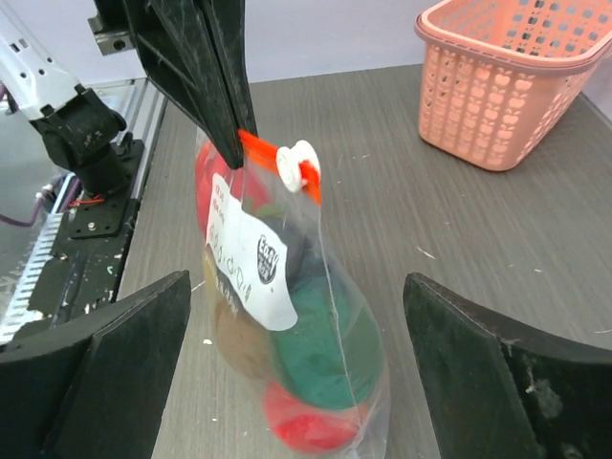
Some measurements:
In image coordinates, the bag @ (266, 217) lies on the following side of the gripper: left.
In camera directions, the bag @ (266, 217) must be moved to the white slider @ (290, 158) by 11 mm to the right, 20 mm up and 31 mm back.
